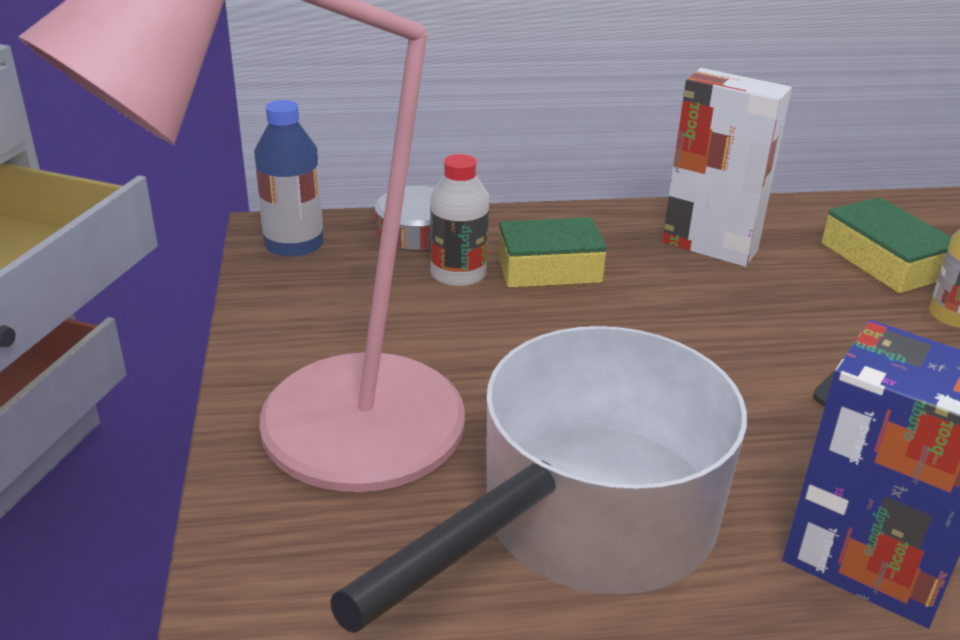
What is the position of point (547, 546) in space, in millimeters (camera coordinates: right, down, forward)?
(43, 144, 638)

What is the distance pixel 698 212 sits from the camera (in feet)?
3.259

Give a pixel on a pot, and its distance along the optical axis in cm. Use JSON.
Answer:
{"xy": [596, 433], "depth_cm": 77.1}

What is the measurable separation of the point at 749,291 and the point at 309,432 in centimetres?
45.4

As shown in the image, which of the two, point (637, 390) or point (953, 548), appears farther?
point (637, 390)

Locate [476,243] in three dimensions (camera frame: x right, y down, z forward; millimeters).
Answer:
(-3, -71, 933)

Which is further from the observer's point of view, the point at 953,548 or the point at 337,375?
the point at 337,375

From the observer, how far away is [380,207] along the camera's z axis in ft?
3.300

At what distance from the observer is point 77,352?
1560 millimetres

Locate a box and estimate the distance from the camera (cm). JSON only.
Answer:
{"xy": [724, 164], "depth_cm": 95.5}

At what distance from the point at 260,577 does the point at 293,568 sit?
2.2 cm

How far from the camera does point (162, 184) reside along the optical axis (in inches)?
103.93

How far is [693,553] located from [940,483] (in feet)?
0.514

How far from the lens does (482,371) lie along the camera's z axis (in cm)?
84.0

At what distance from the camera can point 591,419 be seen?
773 mm

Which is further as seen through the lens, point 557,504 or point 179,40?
point 557,504

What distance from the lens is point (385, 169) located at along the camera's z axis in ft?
4.460

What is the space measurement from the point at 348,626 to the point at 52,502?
53.09 inches

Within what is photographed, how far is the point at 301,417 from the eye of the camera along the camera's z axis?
2.480 feet
